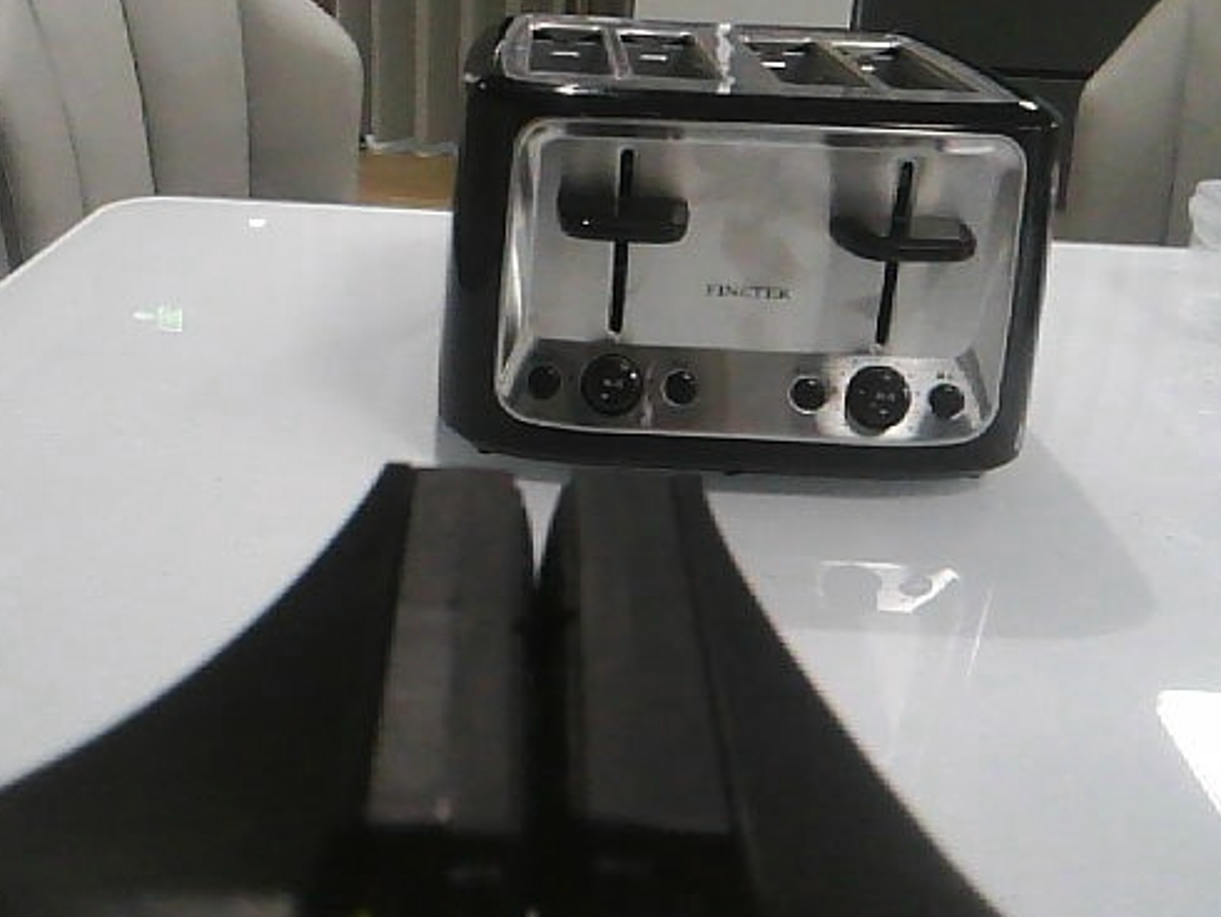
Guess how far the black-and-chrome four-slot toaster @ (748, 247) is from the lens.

About 51.3 cm.

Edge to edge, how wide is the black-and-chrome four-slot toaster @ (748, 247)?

24.9 cm, roughly.

